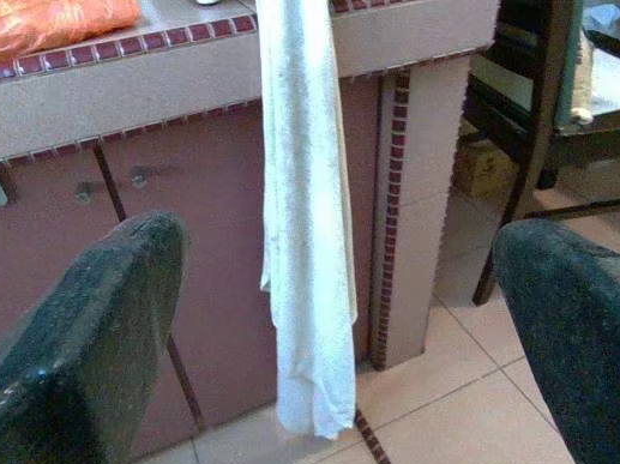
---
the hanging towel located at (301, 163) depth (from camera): 46.9 cm
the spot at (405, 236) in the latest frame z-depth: 74.1 cm
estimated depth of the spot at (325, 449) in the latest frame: 87.9 cm
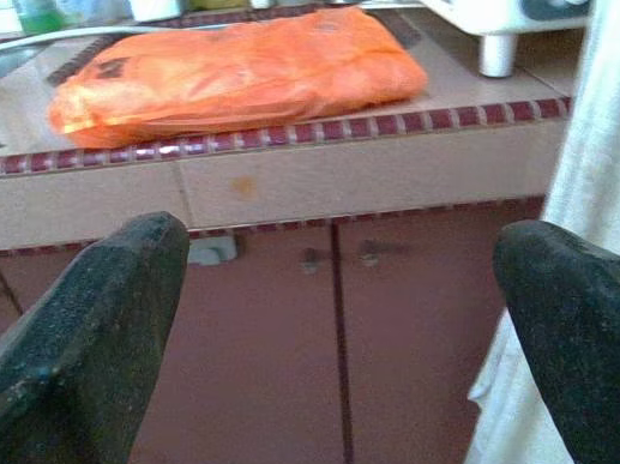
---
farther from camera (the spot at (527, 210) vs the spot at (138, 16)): The spot at (138, 16)
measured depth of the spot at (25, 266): 42.1 cm
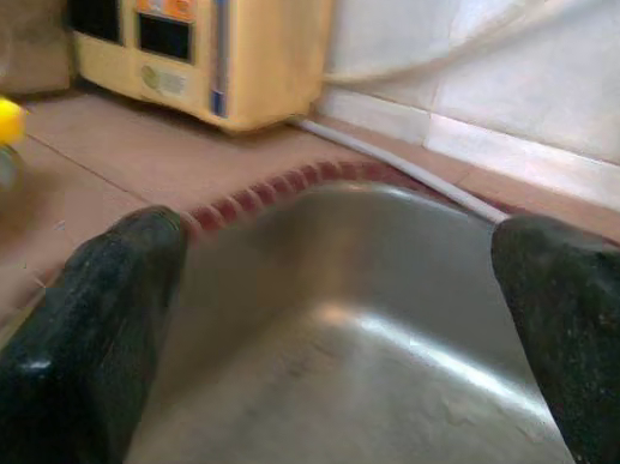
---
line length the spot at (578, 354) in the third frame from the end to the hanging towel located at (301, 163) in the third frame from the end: 40.5 cm
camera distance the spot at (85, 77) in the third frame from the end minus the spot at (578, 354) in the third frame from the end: 30.0 cm
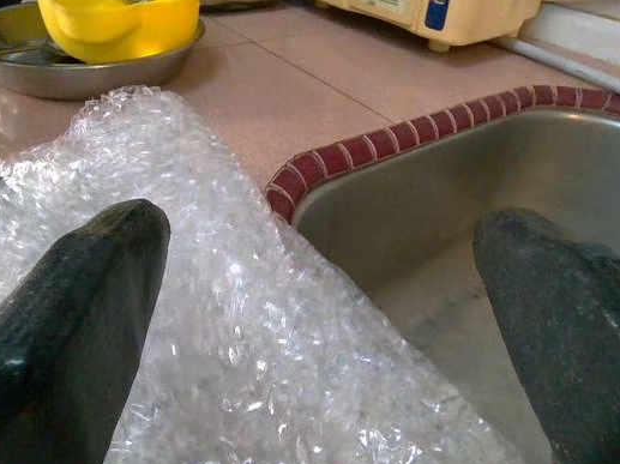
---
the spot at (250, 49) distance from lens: 39.1 cm
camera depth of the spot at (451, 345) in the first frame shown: 99.8 cm
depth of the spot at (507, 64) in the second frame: 37.1 cm
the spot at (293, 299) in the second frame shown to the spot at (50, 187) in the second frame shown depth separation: 16.3 cm
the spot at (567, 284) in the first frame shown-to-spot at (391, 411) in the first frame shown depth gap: 83.9 cm
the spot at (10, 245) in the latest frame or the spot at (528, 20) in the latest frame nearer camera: The spot at (10, 245) in the latest frame
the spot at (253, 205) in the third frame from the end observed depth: 35.7 cm
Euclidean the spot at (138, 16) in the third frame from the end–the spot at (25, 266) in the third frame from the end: 48.6 cm
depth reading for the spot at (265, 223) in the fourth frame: 15.3 cm
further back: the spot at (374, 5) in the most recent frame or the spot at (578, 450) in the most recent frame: The spot at (374, 5) in the most recent frame
